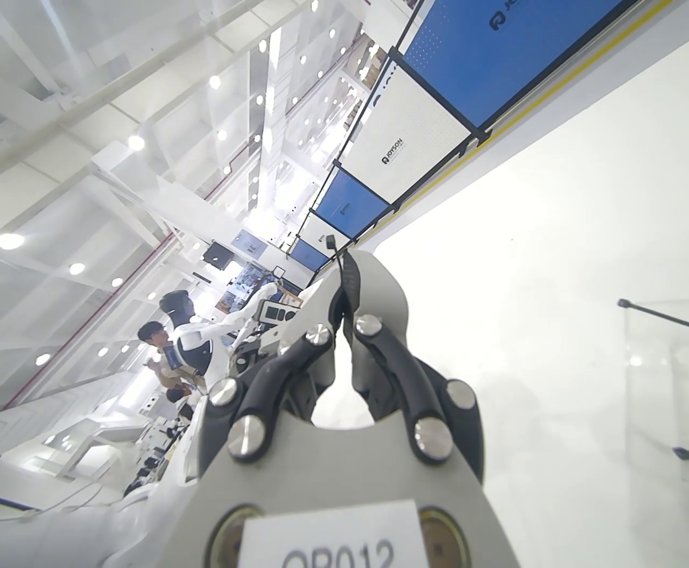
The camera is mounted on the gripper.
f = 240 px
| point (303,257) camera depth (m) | 4.750 |
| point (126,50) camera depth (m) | 2.708 |
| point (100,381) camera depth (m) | 4.483 |
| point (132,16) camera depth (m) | 2.585 |
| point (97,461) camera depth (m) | 3.544 |
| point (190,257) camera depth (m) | 4.701 |
